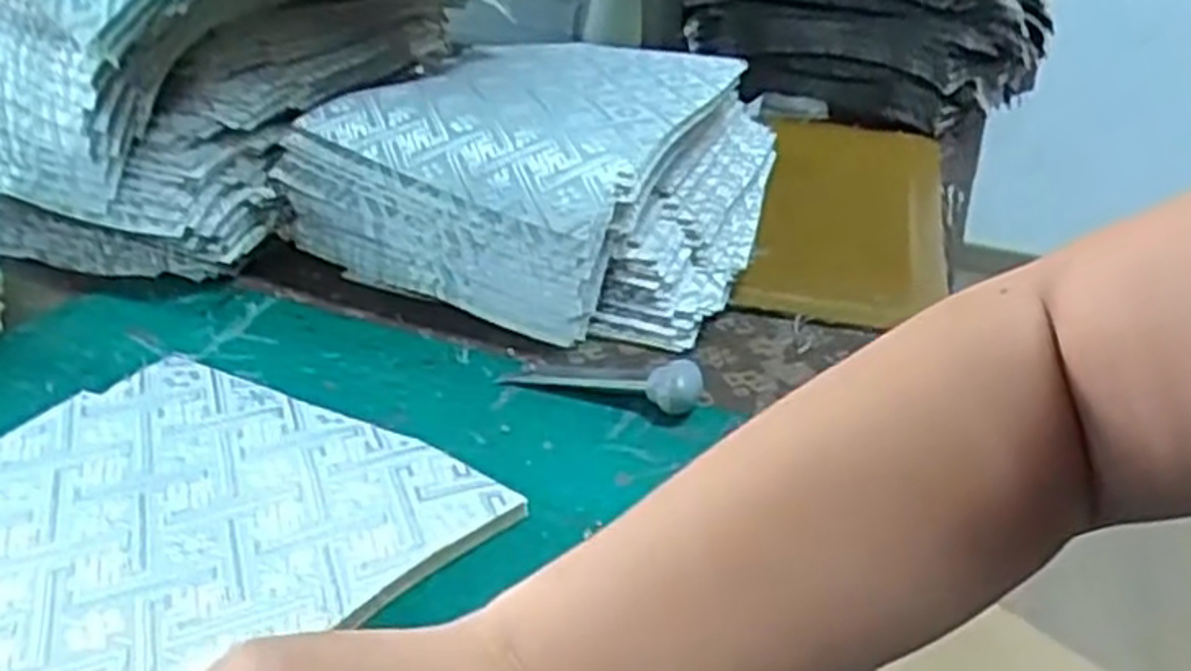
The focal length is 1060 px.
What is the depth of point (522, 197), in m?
0.637
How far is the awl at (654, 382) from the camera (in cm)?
53.1
